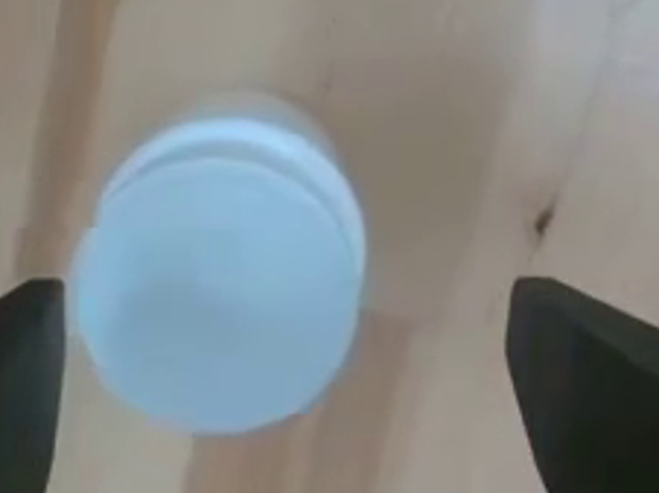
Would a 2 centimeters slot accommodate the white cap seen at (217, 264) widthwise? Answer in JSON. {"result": false}
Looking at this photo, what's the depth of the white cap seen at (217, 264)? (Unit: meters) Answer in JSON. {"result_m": 0.115}
